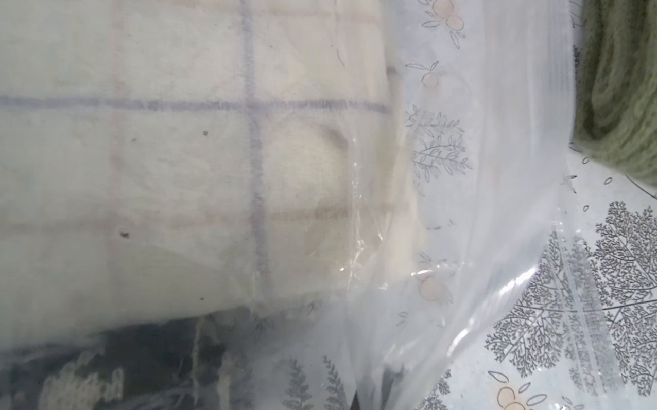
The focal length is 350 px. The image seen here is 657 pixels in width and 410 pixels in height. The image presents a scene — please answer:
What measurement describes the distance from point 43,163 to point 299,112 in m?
0.067

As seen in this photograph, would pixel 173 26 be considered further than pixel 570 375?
No

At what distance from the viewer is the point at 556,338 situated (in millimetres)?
147

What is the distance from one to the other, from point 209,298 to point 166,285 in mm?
13

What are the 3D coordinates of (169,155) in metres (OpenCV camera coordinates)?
(-0.044, -0.013, 0.104)

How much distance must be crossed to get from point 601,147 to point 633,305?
0.074 metres

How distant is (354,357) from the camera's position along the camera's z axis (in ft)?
0.459

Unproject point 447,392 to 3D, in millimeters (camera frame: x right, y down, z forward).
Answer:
(50, 72, 140)

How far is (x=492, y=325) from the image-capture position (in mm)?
146

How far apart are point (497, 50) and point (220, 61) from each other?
0.466 ft

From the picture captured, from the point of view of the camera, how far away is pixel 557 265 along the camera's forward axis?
0.153 m

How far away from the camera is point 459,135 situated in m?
0.162

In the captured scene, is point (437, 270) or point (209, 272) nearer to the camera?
point (209, 272)

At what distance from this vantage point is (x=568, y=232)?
0.514 feet

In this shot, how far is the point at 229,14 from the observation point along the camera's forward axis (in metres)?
0.112

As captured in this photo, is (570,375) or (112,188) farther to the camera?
(570,375)

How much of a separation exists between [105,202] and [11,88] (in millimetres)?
35

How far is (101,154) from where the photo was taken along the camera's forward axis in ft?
0.334

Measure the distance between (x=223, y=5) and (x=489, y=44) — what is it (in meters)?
0.134

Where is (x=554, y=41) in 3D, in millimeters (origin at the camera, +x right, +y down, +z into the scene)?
(126, -86, 176)

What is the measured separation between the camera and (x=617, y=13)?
0.159 meters
